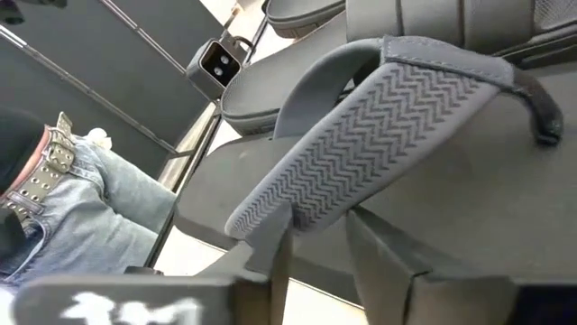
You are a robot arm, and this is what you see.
> Distance from camera: which is greater, the surface at column 179, row 45 or the surface at column 33, row 47? Answer in a sentence.
The surface at column 179, row 45 is the more distant one.
> How far is the surface at column 90, row 189 from me, looking through this camera? A rough figure will do. Tell me briefly.
About 0.58 m from the camera.
> Am I right that the surface at column 22, row 32 is closer to the camera than the surface at column 169, row 234, or not?
No.
> For this image, determine the depth of the surface at column 263, row 240. A rough figure will do. Answer in a sentence.
I'd estimate 0.07 m.
> Let me know the depth of the surface at column 515, row 78. A rough figure will do. Tell me briefly.
Looks like 0.08 m.
